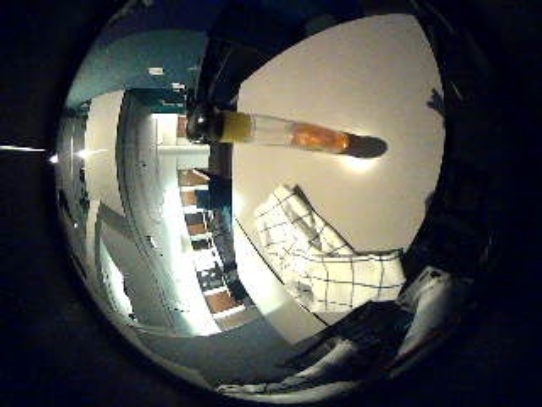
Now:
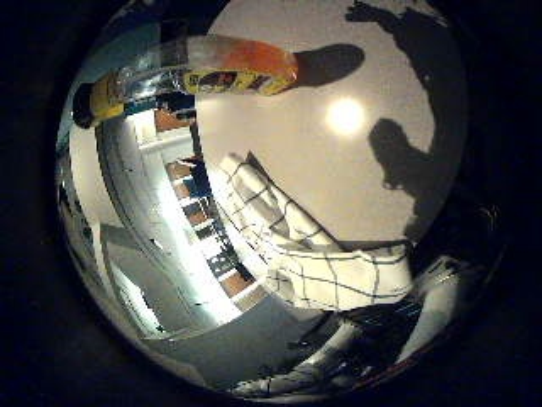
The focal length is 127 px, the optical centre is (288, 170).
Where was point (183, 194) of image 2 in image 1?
[188, 202]
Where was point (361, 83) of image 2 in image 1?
[382, 163]
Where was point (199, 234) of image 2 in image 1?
[194, 245]
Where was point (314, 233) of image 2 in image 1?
[340, 246]
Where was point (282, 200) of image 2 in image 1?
[320, 224]
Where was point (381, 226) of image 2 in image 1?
[385, 240]
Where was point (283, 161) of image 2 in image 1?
[326, 197]
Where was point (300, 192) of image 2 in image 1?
[335, 218]
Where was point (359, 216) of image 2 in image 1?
[372, 234]
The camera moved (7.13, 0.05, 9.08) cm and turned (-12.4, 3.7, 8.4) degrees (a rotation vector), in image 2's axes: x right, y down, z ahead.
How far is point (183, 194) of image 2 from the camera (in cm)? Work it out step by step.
Same point in image 1: (188, 202)
Lens distortion: too large to triangulate
Depth ~ 411.5 cm
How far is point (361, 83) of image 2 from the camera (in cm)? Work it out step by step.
Same point in image 1: (382, 163)
Lens distortion: too large to triangulate
Depth ~ 7.8 cm
